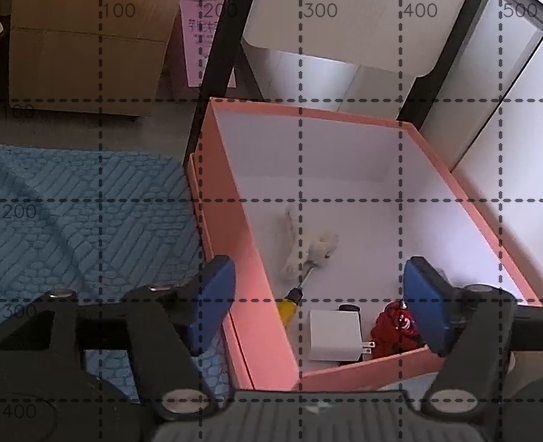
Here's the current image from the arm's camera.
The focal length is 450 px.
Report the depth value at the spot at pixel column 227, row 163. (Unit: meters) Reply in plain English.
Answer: 0.444 metres.
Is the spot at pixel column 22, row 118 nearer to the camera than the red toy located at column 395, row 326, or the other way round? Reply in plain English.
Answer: The red toy located at column 395, row 326 is nearer.
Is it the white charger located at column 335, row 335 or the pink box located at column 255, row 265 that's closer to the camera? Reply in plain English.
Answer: The pink box, by the look of it.
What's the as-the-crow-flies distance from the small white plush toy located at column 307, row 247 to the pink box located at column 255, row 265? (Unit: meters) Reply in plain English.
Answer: That's roughly 0.150 metres.
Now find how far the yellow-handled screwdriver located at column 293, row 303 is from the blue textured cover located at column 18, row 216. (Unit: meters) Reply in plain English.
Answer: I'd say 0.315 metres.
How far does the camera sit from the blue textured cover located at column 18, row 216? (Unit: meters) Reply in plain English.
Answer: Approximately 0.451 metres.
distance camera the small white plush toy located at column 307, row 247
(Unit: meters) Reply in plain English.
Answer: Estimated at 0.510 metres.
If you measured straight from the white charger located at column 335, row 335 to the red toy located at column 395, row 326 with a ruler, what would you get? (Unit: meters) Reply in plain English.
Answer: Approximately 0.061 metres.
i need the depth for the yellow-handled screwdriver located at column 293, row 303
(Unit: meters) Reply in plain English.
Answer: That's 0.476 metres.
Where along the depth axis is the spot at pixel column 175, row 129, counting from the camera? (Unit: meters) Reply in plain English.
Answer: The spot at pixel column 175, row 129 sits about 1.247 metres away.
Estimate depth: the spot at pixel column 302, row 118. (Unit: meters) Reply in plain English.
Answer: The spot at pixel column 302, row 118 sits about 0.564 metres away.
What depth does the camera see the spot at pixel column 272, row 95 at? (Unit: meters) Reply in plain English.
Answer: 1.298 metres, roughly.
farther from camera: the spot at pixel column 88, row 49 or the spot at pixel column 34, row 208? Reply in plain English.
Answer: I'd go with the spot at pixel column 88, row 49.
